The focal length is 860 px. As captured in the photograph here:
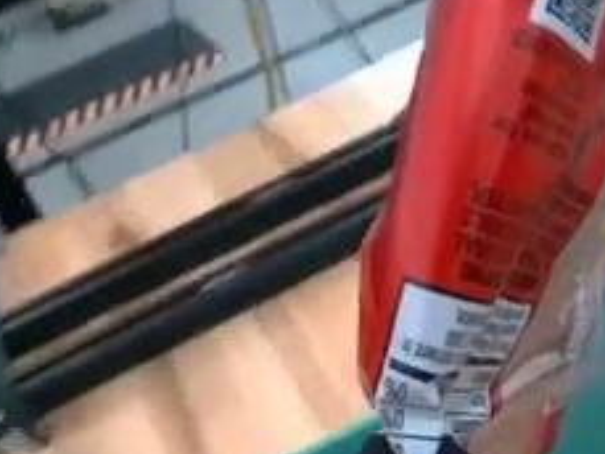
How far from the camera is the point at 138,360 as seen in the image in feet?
1.44

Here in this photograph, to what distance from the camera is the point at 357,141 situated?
0.52 metres

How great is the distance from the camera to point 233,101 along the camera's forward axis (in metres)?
2.33

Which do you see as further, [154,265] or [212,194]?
[212,194]

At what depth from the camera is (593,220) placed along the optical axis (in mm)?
100

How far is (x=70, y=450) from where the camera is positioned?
1.328 ft

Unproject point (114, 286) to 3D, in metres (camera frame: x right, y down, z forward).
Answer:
(-0.102, 0.034, 0.472)

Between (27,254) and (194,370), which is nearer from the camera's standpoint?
(194,370)

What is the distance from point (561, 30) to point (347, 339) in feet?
1.09

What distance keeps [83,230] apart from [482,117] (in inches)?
19.22

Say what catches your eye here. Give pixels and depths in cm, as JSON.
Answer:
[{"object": "red bag", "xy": [534, 154], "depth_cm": 9.0}]

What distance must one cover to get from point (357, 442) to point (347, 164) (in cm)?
30.1

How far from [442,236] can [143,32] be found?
9.404ft

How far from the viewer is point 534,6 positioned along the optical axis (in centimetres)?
8.6

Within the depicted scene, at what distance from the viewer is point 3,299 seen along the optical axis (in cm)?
51.1

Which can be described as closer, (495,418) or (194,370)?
(495,418)

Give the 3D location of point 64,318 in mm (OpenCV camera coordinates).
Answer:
(-128, 50, 462)

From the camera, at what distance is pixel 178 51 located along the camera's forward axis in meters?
2.65
